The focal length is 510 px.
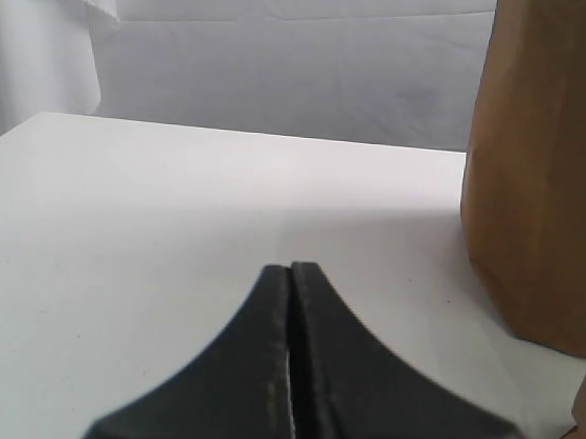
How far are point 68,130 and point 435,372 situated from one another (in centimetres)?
53.2

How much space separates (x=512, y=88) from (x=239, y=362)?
30.5 centimetres

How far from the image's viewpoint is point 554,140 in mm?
306

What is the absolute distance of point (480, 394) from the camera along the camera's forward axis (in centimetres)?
34.5

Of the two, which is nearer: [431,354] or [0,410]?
[0,410]

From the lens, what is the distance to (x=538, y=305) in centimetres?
36.4

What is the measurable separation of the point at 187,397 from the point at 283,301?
0.036 meters

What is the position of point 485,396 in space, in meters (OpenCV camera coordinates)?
(0.123, 0.113, 0.345)

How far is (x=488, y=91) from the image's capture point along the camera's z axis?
367 millimetres

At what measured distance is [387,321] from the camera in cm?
39.3

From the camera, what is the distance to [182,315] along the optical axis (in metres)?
0.388

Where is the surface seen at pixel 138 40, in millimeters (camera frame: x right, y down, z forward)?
(-256, -297, 836)

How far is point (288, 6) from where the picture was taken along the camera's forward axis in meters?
0.784

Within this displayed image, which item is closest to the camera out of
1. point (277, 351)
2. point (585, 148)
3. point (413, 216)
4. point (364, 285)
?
point (277, 351)

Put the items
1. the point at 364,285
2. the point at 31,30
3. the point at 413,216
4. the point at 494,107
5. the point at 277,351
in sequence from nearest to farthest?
the point at 277,351, the point at 494,107, the point at 364,285, the point at 413,216, the point at 31,30

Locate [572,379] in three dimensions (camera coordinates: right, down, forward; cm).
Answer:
(18.6, 10.6, 35.7)

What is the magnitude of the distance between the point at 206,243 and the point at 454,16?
54.5 cm

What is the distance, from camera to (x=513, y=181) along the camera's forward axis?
1.152ft

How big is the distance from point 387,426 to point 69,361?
0.339 m

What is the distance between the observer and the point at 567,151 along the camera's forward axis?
0.994 ft

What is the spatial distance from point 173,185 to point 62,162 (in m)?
0.138

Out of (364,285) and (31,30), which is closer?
(364,285)

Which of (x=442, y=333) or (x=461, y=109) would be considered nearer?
(x=442, y=333)
